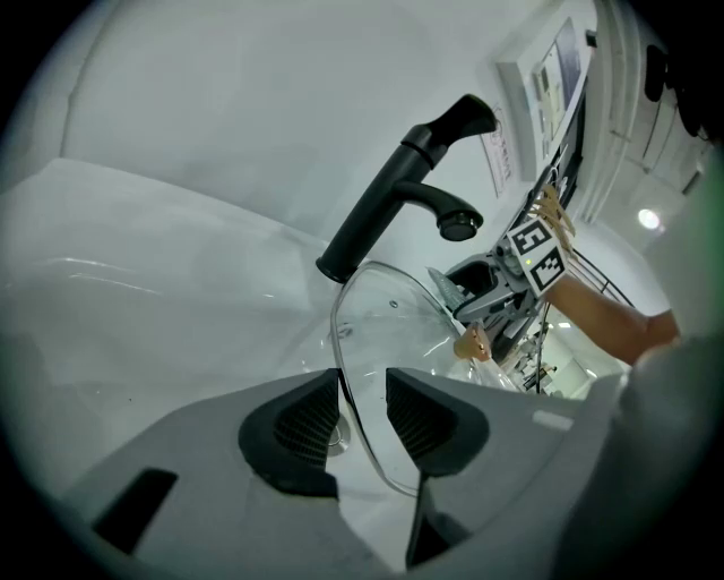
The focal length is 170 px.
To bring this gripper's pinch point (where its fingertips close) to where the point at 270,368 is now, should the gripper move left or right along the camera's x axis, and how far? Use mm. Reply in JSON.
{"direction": "left", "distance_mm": 62}

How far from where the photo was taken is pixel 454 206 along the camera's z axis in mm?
92

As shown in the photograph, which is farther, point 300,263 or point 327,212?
point 327,212

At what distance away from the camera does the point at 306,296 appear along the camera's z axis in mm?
145

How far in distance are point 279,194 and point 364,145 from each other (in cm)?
13.4

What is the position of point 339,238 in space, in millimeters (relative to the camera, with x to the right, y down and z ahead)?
(-23, -49, 171)

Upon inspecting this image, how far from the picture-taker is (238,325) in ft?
0.288

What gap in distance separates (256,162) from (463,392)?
10.79 inches

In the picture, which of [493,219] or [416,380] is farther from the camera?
[493,219]

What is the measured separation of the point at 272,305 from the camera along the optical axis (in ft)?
0.375

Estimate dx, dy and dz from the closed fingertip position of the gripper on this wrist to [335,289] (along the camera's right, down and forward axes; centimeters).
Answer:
(-3.6, -5.0, 6.9)

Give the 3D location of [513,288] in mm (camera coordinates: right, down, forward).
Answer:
(216, 3, 198)

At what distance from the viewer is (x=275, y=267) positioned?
0.455 feet

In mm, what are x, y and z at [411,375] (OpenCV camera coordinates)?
(29, 52, 91)

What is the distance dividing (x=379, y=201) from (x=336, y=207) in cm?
11.6

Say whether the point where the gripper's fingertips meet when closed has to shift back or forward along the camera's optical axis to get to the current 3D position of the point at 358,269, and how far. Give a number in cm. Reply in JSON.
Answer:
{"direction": "forward", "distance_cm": 8.4}

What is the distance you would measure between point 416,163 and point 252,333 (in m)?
0.187

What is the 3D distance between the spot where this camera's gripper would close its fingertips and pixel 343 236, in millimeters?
123

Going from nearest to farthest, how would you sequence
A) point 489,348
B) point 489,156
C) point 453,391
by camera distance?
point 453,391
point 489,348
point 489,156

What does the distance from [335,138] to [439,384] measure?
0.890ft

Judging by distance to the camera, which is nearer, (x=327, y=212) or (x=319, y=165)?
(x=319, y=165)

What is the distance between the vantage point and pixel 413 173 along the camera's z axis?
0.136 meters

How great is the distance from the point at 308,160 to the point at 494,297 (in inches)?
12.41

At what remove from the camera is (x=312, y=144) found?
0.172 meters

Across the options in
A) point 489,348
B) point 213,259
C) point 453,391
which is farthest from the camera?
point 489,348

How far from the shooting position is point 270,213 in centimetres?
20.3

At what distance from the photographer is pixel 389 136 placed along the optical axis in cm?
20.3
